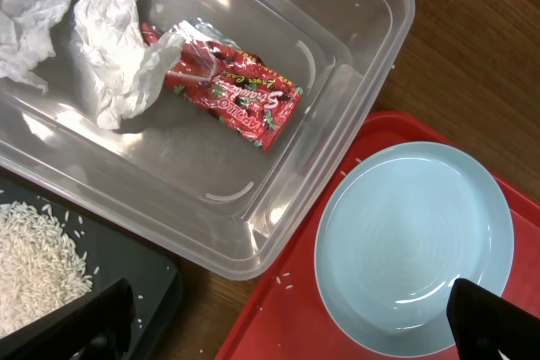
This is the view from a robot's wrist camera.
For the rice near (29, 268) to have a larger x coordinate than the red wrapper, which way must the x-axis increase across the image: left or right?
Left

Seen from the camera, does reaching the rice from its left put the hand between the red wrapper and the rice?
No

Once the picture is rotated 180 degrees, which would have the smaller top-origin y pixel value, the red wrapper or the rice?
The rice

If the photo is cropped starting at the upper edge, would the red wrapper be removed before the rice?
Yes

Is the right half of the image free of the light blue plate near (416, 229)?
No

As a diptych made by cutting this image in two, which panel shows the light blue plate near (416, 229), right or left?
Right

